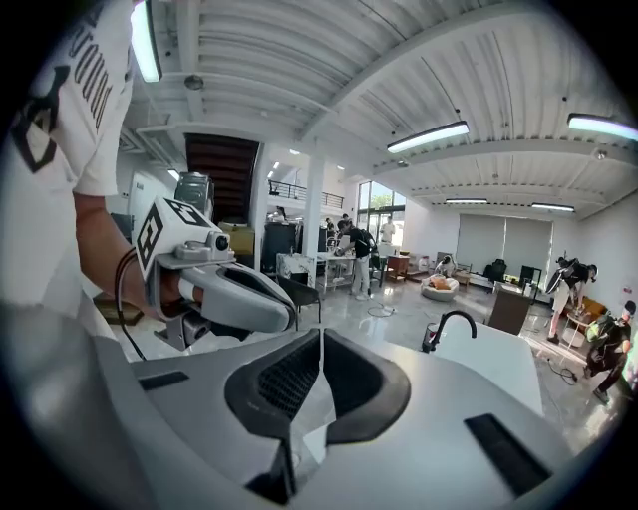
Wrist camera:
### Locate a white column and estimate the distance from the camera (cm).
x=313, y=214, 265 cm

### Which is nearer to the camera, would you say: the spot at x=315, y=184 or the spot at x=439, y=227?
the spot at x=315, y=184

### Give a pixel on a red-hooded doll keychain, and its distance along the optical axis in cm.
I can't see the red-hooded doll keychain here.

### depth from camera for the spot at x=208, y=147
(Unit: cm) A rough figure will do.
209 cm

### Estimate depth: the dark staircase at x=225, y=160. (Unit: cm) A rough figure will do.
249 cm

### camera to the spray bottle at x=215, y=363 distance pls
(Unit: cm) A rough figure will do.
This image doesn't seem to have a spray bottle in it.

